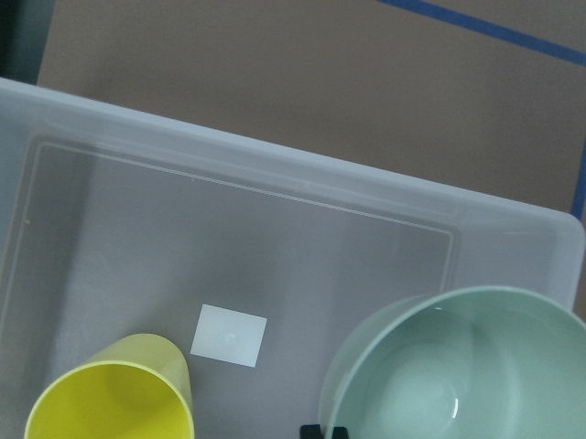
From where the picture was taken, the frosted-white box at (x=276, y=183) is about 29.2 cm away.
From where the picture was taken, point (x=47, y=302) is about 27.6 cm away.
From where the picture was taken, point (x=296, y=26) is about 29.4 cm away.
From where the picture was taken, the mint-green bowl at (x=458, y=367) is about 22.7 cm away.
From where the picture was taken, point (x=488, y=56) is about 31.5 cm away.
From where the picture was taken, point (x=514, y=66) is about 31.8 cm away.
